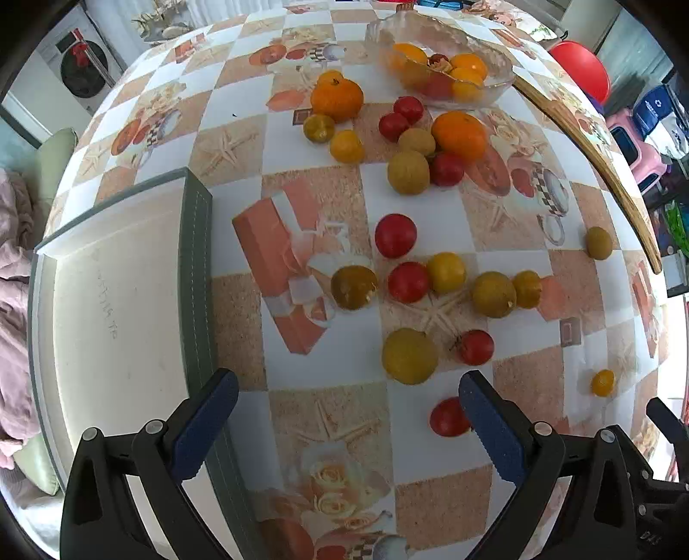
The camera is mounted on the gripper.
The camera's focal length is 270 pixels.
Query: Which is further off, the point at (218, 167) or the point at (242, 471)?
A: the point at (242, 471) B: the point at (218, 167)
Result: B
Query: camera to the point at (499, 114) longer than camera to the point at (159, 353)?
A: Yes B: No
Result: A
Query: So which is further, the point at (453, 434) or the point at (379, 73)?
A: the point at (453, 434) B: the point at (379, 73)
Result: B
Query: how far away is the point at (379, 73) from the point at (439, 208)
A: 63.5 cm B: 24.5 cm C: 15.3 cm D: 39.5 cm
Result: C
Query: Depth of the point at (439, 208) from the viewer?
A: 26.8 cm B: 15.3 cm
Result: B
